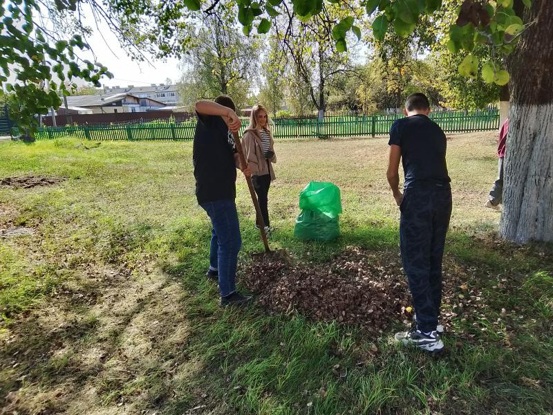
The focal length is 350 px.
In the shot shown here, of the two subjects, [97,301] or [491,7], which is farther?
[97,301]

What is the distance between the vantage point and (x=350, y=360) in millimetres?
2465

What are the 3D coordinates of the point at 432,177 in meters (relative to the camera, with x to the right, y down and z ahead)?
(1.03, -0.20, 2.28)

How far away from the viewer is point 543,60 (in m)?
3.39

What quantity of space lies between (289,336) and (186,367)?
31.2 inches

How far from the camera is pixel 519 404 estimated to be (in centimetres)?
203

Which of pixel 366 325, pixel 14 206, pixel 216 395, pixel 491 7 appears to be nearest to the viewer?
pixel 491 7

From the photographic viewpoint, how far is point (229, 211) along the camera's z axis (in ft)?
9.99

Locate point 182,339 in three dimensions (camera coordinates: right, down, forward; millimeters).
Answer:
(-767, 1070, 2812)

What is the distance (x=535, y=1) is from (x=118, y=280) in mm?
5168

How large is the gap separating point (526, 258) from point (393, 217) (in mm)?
2108

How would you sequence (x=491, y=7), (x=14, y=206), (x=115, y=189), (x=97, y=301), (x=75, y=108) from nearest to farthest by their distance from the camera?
1. (x=491, y=7)
2. (x=97, y=301)
3. (x=14, y=206)
4. (x=115, y=189)
5. (x=75, y=108)

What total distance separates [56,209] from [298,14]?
21.1 feet

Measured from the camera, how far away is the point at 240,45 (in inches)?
328

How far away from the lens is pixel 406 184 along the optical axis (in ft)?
7.80

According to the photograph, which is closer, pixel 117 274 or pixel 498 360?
pixel 498 360

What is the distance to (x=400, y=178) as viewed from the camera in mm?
8352

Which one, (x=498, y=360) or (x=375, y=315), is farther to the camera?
(x=375, y=315)

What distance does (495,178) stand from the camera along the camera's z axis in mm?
8391

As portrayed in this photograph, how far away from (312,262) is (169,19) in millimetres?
4889

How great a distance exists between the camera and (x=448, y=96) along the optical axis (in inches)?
471

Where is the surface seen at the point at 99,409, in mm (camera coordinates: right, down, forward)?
(-1122, 1284, 2197)

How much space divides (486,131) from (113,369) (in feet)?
72.9
